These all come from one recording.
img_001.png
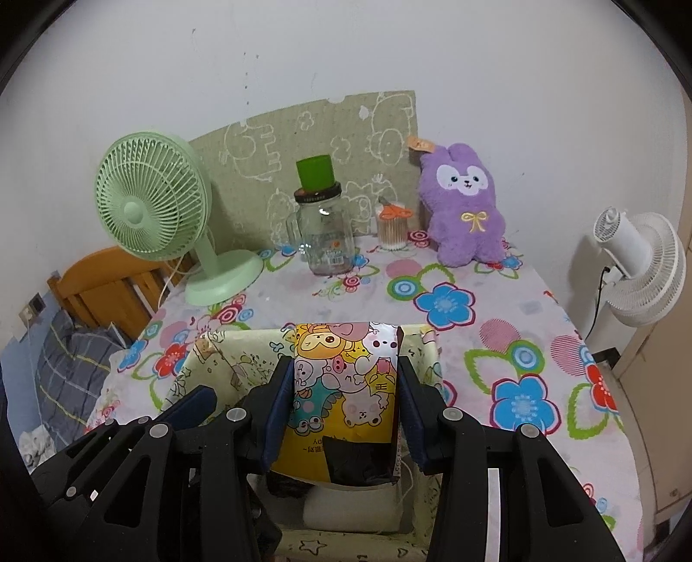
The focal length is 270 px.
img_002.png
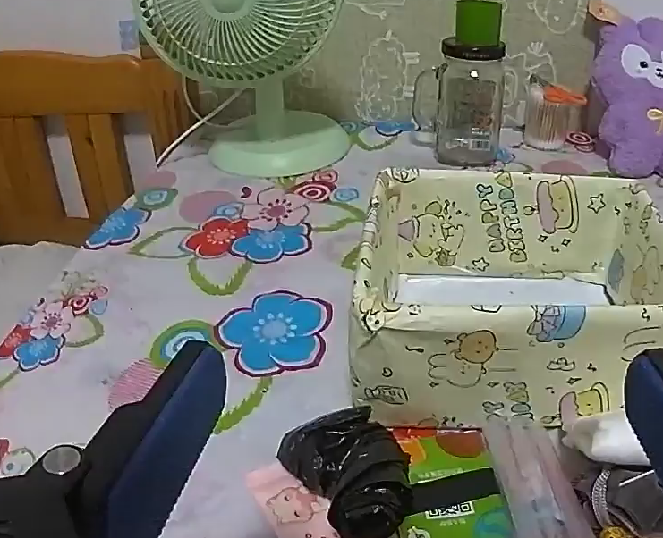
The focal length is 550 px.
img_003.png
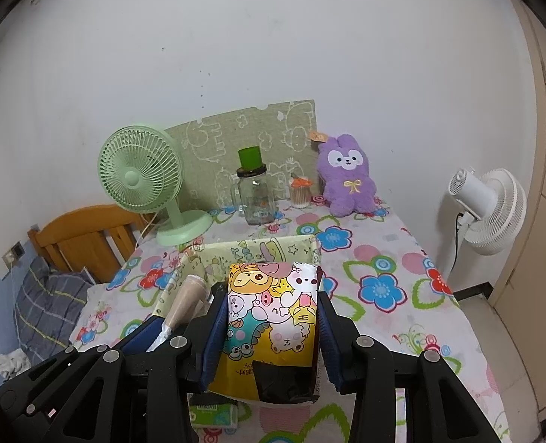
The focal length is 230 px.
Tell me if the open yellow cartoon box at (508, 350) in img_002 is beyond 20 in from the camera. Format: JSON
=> {"estimate": false}
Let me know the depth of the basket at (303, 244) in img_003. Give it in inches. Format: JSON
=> {"estimate_in": 12.9}
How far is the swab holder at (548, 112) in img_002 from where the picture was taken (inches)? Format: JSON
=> {"estimate_in": 24.4}
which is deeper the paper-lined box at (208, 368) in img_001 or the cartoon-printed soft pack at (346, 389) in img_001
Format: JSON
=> {"estimate": "paper-lined box"}
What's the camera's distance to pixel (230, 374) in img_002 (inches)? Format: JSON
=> {"estimate_in": 14.6}
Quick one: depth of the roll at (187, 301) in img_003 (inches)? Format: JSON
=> {"estimate_in": 4.9}
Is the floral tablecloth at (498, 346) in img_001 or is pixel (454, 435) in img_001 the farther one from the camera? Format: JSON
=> {"estimate": "floral tablecloth at (498, 346) in img_001"}
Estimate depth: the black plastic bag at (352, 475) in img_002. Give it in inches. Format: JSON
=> {"estimate_in": 9.2}
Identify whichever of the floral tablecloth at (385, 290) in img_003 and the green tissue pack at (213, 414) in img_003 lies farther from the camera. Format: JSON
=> {"estimate": "floral tablecloth"}
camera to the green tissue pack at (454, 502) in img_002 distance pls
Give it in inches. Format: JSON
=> {"estimate_in": 10.0}
